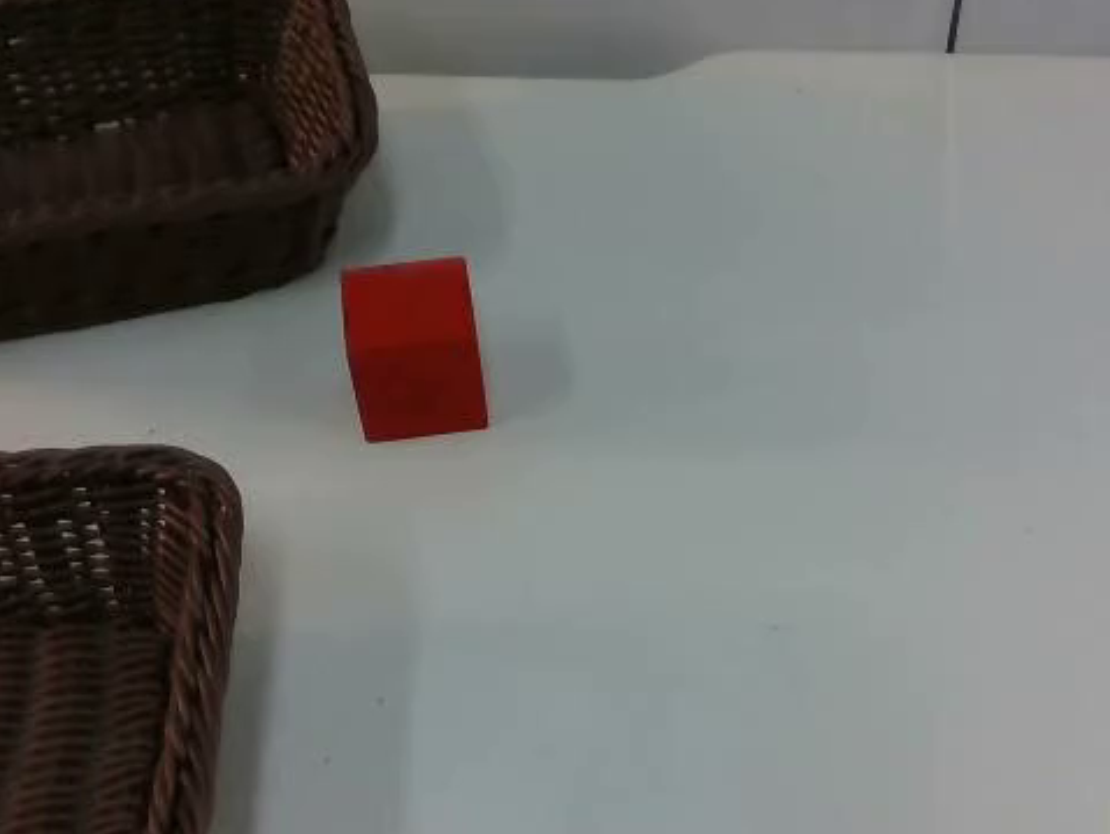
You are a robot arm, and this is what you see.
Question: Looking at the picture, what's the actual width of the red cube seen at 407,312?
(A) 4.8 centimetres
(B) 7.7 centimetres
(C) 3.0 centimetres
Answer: A

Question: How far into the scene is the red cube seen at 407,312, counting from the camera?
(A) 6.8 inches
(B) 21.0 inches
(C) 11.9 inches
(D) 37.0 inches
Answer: B

